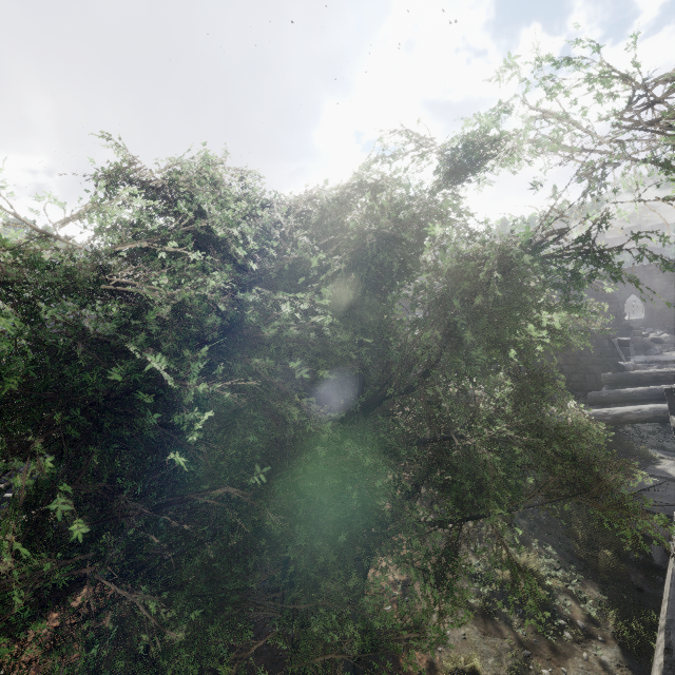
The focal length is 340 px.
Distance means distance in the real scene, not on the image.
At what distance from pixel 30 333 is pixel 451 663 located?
7.23 m

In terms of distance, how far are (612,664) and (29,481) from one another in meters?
8.53

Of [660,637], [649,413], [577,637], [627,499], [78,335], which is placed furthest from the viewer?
[649,413]

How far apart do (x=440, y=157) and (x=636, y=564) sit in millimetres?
9403

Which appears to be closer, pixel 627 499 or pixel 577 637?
pixel 627 499

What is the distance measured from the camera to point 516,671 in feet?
17.6

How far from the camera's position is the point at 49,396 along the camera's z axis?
5.47 ft

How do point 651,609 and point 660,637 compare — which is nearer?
point 660,637

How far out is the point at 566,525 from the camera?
323 inches

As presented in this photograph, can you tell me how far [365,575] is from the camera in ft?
14.4

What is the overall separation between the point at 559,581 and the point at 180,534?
7.53 meters

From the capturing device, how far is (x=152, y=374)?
5.80 ft

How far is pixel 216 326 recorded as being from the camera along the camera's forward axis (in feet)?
6.77

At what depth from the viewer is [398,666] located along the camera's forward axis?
5.38m

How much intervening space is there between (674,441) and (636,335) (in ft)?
64.0

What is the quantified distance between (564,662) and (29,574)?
790cm

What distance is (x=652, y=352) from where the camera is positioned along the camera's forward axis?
26.6m

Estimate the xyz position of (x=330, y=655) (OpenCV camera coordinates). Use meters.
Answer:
(-0.04, 1.89, 2.00)

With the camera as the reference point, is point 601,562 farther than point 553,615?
Yes

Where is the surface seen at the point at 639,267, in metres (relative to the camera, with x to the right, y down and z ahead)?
(31.78, -7.38, 35.50)

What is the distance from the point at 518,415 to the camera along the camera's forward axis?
4340mm

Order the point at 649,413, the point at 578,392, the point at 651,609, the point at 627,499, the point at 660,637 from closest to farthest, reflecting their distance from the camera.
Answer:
the point at 627,499, the point at 660,637, the point at 651,609, the point at 649,413, the point at 578,392

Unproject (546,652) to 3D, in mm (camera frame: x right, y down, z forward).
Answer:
(3487, 5243, 5621)
